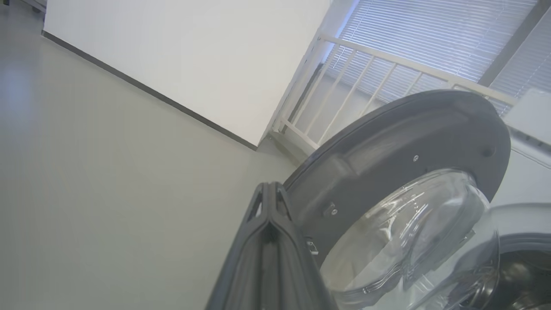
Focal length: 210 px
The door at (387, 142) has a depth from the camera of 18.1 centimetres.
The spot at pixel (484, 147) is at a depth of 23.0 centimetres.
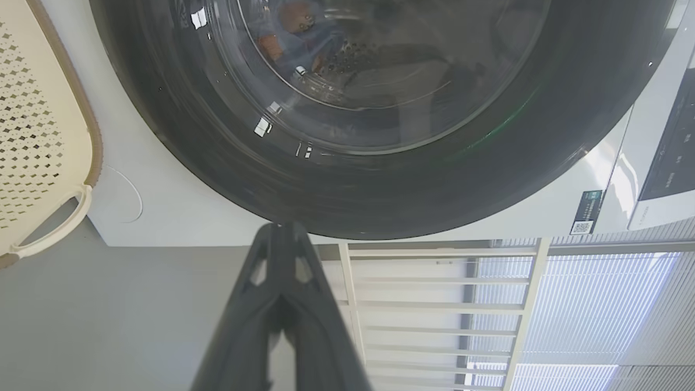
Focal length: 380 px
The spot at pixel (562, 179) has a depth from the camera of 42.2 centimetres.
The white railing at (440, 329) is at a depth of 177.2 centimetres.
